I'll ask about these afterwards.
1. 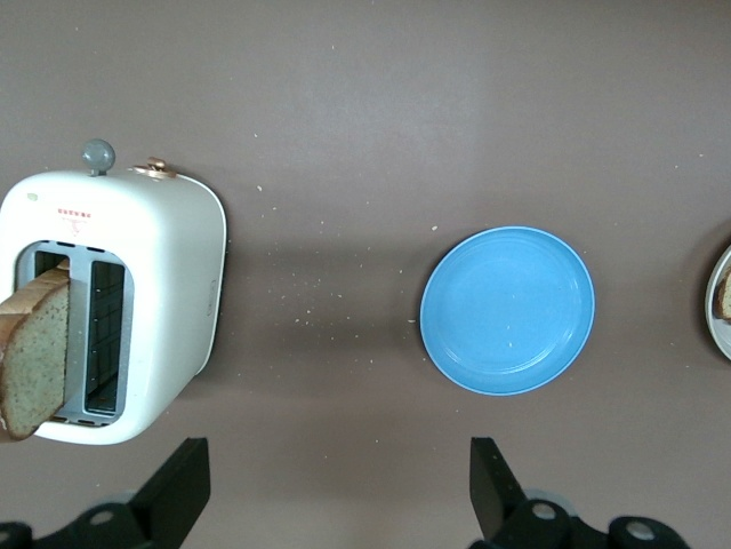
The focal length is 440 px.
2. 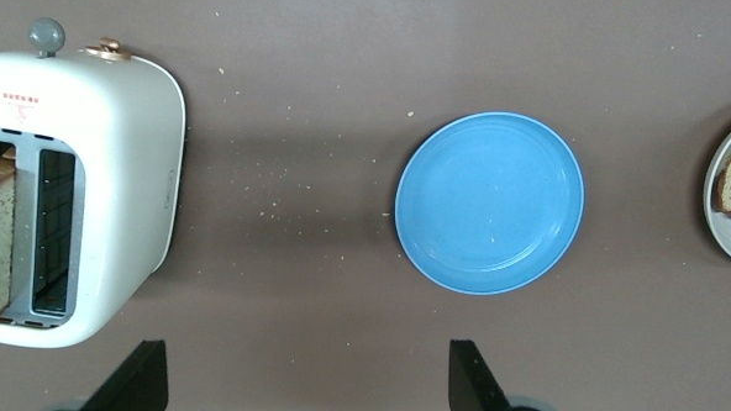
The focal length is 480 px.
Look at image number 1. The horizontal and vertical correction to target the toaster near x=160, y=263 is 15.0 cm to the left and 5.9 cm up.
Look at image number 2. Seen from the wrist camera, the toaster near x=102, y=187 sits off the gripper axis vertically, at 3.4 cm up.
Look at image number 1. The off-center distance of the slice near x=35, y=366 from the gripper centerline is 22.7 cm to the left.
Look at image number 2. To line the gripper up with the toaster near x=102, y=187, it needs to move 15.9 cm to the left.
